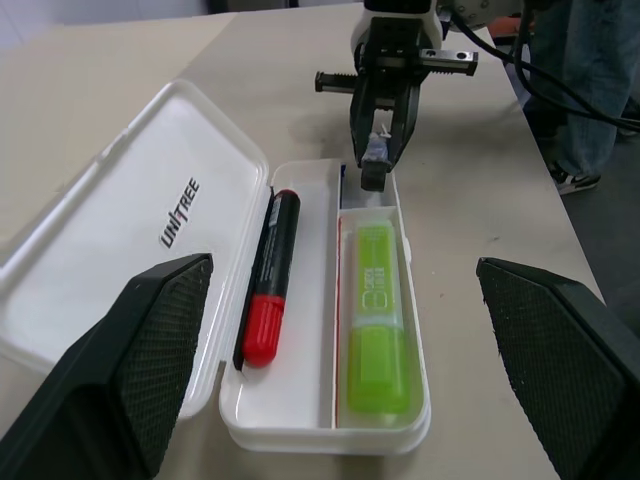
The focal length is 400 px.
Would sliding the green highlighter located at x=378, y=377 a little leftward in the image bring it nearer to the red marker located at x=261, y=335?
yes
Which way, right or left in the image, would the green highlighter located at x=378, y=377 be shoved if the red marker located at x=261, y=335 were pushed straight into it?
right
